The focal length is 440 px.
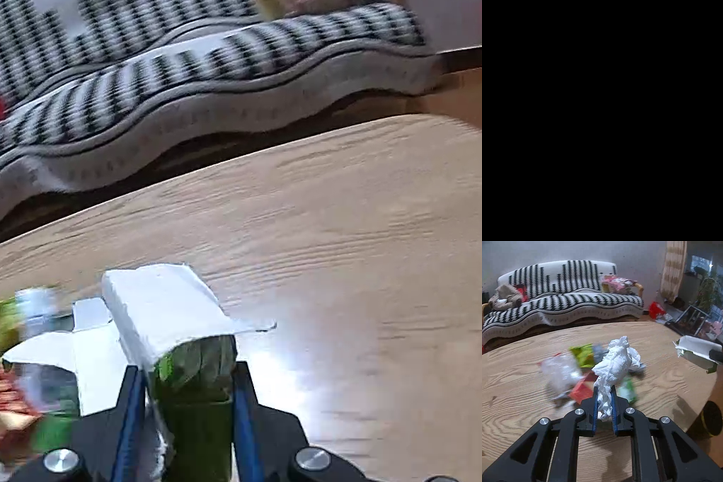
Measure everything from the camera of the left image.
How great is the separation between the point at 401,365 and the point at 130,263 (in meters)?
0.291

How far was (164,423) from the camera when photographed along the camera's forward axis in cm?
10.2

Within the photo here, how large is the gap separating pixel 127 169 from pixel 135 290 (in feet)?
2.899

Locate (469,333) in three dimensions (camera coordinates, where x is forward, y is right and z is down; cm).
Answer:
(28.1, 16.9, 6.4)

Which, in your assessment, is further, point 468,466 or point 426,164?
point 426,164

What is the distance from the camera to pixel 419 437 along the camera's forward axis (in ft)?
0.763

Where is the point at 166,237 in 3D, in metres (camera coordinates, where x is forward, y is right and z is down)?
(0.471, -0.081, -0.005)

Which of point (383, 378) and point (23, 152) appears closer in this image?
point (383, 378)

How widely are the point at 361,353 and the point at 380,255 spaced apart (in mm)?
105

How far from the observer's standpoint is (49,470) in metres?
0.066

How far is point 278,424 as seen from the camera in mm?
87

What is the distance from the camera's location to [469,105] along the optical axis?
1538 millimetres

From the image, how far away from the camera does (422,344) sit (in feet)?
0.941

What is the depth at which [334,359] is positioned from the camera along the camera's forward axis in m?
0.296

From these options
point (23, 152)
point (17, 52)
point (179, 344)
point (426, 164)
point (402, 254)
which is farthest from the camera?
point (17, 52)

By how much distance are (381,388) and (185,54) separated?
982 mm

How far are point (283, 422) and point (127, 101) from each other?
0.955 metres

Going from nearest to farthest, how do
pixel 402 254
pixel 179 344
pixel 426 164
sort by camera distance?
pixel 179 344, pixel 402 254, pixel 426 164

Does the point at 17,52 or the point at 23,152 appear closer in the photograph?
the point at 23,152

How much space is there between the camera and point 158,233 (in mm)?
480

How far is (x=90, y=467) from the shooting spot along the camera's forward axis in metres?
0.072

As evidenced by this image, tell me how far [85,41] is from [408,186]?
1.230 meters

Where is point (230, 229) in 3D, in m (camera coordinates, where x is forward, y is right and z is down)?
(0.452, -0.012, -0.013)
